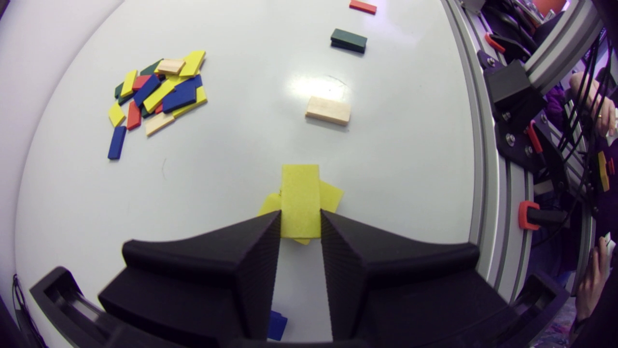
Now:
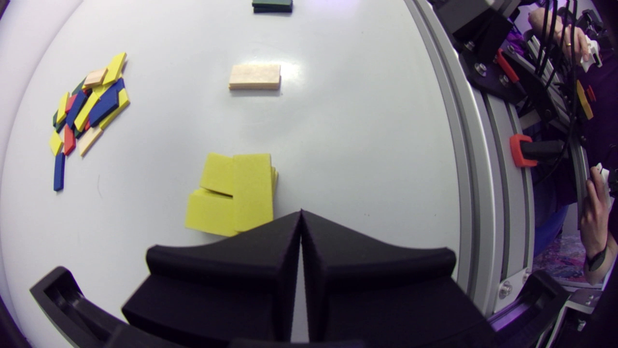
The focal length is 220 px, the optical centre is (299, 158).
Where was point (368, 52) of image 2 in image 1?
[422, 105]
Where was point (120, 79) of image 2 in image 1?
[198, 76]
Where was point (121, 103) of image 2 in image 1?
[199, 100]
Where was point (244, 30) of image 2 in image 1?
[319, 60]
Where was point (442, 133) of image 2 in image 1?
[466, 187]
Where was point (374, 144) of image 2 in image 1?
[411, 187]
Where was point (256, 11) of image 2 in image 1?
[333, 45]
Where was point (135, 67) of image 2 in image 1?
[212, 67]
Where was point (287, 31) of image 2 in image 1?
[357, 71]
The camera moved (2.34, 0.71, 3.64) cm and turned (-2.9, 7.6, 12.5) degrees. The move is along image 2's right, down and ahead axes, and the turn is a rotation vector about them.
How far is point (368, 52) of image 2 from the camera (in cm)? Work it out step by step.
Match in image 1: (422, 105)
Lens distortion: too large to triangulate
Depth ≈ 18.3 cm
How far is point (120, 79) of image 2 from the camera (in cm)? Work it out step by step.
Match in image 1: (198, 76)
Lens distortion: too large to triangulate
Depth ≈ 16.2 cm
